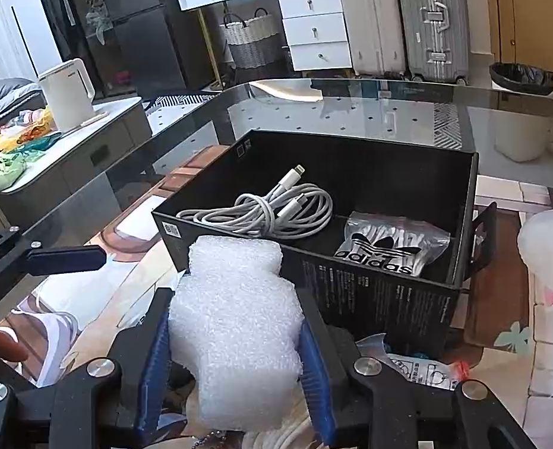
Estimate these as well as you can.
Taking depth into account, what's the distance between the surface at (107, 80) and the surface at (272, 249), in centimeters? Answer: 302.4 cm
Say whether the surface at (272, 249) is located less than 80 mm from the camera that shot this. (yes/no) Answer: no
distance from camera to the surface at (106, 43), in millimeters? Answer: 2317 mm
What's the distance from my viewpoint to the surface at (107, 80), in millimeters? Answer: 2577 mm
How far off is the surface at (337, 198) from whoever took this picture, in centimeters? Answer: 28.1 cm
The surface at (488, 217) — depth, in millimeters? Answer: 183 mm
